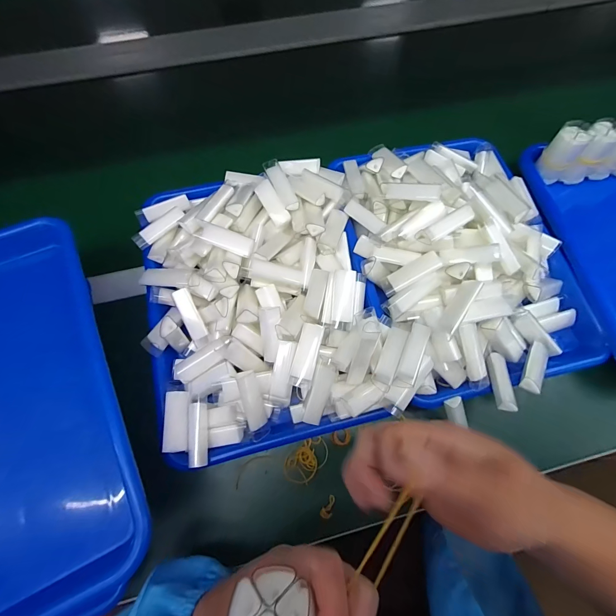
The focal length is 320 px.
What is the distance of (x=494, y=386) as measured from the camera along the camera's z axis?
12.61 inches

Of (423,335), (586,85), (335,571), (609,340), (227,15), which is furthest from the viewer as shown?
(227,15)

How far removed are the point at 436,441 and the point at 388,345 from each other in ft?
0.430

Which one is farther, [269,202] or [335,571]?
[269,202]

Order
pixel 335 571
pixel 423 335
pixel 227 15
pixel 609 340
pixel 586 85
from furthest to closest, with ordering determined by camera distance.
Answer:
pixel 227 15, pixel 586 85, pixel 609 340, pixel 423 335, pixel 335 571

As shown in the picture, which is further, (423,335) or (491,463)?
(423,335)

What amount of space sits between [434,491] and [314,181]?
33.0cm

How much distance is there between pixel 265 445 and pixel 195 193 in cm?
31.5

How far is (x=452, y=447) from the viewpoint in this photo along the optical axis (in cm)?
18.5

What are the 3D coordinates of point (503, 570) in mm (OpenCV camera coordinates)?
(208, 279, 348)

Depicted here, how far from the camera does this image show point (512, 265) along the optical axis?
33.7 cm

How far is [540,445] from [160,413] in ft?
1.387

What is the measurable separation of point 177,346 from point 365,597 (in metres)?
0.268

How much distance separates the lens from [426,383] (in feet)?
1.016

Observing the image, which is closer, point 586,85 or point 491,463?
point 491,463

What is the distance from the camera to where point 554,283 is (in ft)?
1.261

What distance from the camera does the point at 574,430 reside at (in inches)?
14.53

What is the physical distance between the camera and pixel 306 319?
33.9cm

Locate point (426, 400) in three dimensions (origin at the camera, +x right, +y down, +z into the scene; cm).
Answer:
(11.8, 9.2, 32.3)

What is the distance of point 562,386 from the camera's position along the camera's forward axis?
37.9cm

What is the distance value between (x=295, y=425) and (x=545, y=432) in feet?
0.971

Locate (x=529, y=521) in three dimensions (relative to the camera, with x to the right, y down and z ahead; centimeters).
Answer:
(11.7, 11.2, 17.2)

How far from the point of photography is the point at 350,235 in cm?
38.5
